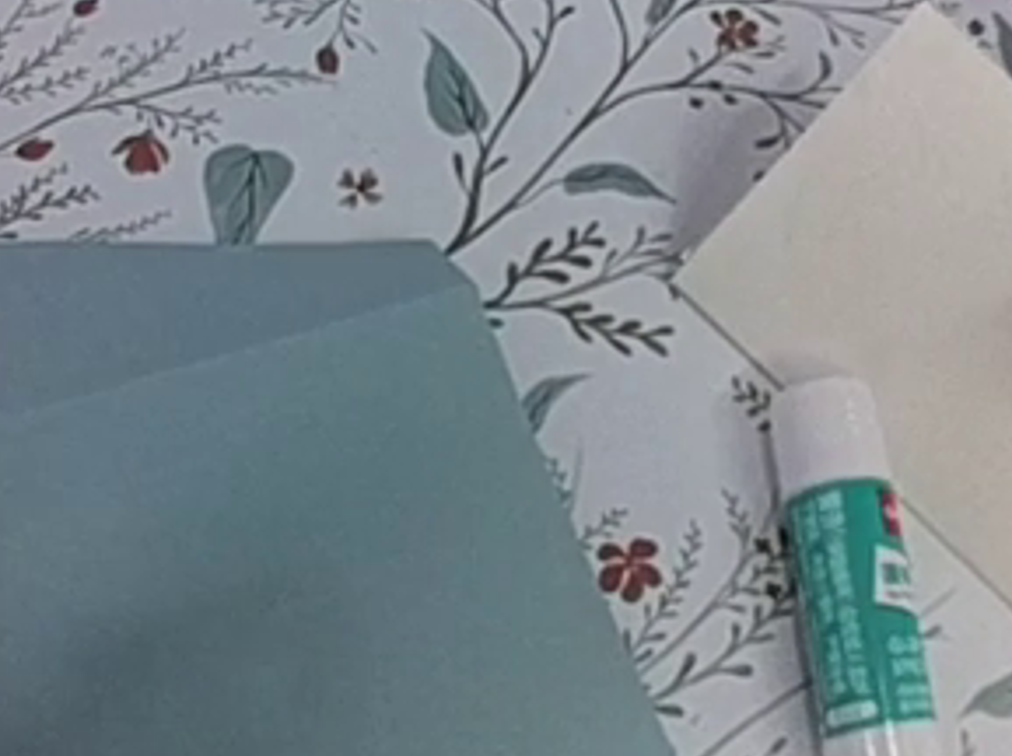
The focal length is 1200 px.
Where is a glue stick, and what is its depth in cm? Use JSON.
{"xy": [884, 747], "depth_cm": 20.7}
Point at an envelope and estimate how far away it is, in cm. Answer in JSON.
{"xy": [26, 530], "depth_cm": 19.2}
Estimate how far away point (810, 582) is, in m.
0.229
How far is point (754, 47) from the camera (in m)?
0.329
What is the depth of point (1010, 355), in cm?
24.7
